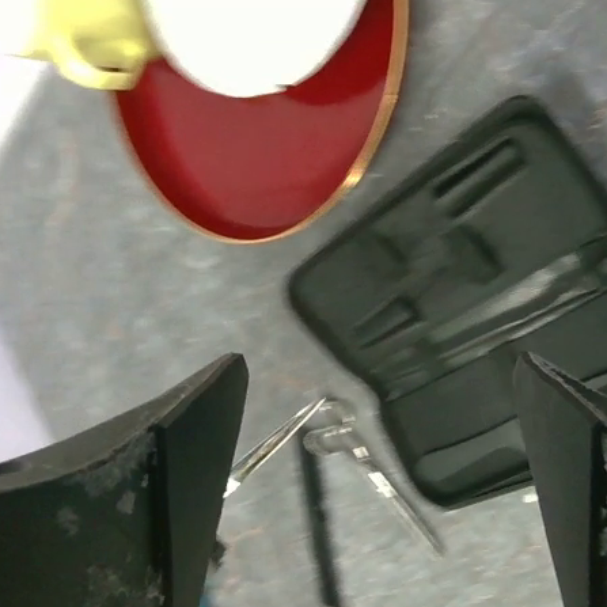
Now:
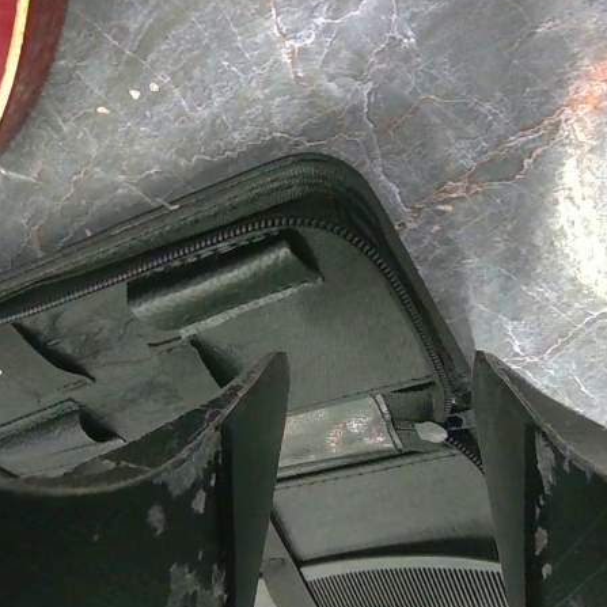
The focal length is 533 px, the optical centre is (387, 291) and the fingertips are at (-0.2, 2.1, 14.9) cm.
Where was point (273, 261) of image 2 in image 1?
[501, 159]
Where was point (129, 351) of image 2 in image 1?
[431, 242]
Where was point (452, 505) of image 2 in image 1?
out of view
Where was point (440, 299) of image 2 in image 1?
[605, 181]
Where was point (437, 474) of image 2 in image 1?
out of view
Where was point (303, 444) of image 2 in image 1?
[526, 305]
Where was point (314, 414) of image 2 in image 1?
[533, 277]
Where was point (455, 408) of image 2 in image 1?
out of view
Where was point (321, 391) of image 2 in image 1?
[540, 257]
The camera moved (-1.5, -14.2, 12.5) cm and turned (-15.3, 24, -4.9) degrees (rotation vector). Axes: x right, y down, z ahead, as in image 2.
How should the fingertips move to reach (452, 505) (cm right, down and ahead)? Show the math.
Match in image 1: out of view, so can't triangulate
Estimated depth ≈ 20.4 cm
Right of the camera = (x − centre x) × depth / focal length = (452 − 387) × 20.4 / 533 = 2.5 cm
Down from the camera = (y − centre y) × depth / focal length = (505 − 291) × 20.4 / 533 = 8.2 cm
Offset = (right, down, depth) − fingertips = (2.5, 8.2, 20.4) − (-0.2, 2.1, 14.9) = (2.7, 6.1, 5.5) cm
Would the fingertips close on that exact spot? no
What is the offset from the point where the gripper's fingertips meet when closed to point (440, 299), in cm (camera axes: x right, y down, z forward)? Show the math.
Match in image 1: (605, 181)
Lens distortion: small
Without the rotation = (605, 181) rotated by (15.3, -24, 4.9) degrees = (393, 45)
Parallax in y = 45 − 299 = -254 px
Pixels from centre = 45 − 291 = -246 px
Depth = (focal length × move down − pixels from centre × move ahead) / parallax = (533 × (-14.2) − (-246) × 12.5) / (-254) = (-7568.6 − (-3075)) / (-254) = -4493.6 / (-254) = 17.7 cm
Right of the camera = (x − centre x) × depth / focal length = (440 − 387) × 17.7 / 533 = 1.8 cm
Down from the camera = (y − centre y) × depth / focal length = (299 − 291) × 17.7 / 533 = 0.3 cm
Offset = (right, down, depth) − fingertips = (1.8, 0.3, 17.7) − (-0.2, 2.1, 14.9) = (2.0, -1.8, 2.8) cm
Would the fingertips close on that exact spot? no
